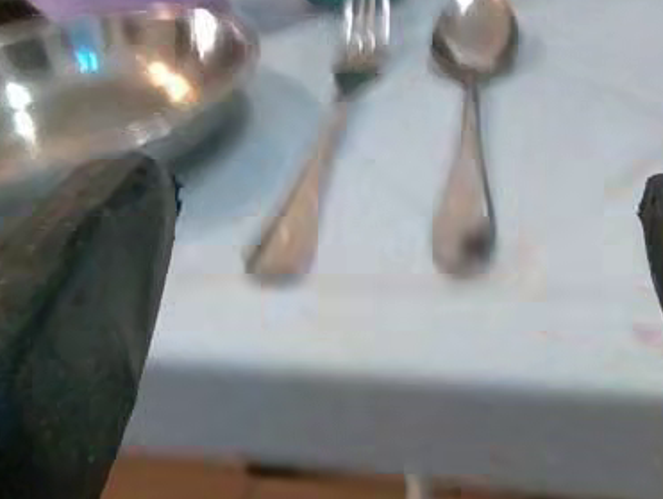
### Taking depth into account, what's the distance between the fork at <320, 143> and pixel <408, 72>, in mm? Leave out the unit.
67

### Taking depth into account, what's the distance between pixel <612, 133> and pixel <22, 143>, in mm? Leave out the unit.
229

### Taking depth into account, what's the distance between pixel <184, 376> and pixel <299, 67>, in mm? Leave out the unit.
185

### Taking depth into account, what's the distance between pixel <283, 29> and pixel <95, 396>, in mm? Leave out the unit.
328

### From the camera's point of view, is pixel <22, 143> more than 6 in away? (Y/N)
Y

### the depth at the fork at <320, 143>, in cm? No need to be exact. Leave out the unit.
26

